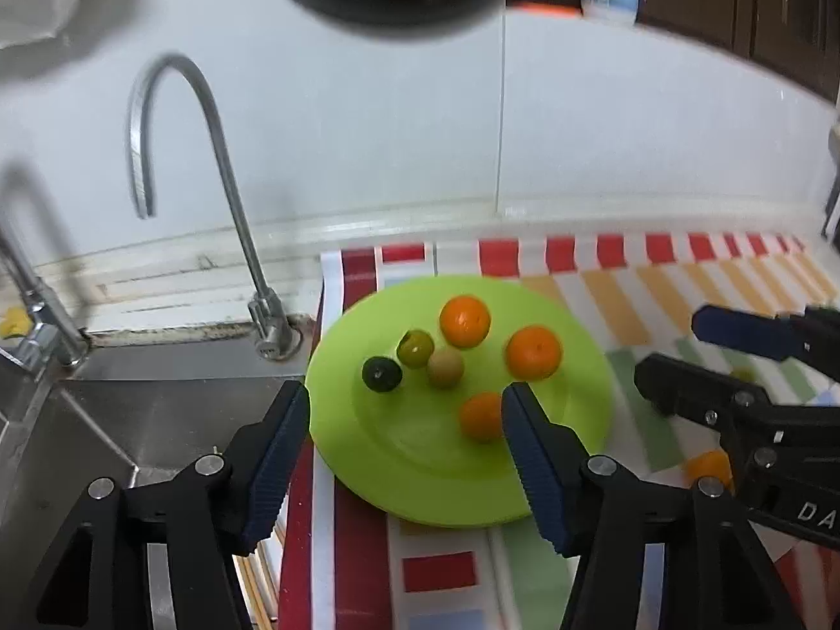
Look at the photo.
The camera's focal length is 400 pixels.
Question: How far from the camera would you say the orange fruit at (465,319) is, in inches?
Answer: About 11.4 in from the camera.

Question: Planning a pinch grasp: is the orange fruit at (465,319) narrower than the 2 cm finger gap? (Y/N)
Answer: N.

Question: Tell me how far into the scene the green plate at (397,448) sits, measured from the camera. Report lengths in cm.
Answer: It's 24.1 cm away.

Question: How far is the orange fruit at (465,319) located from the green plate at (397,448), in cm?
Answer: Best guess: 10.5 cm.

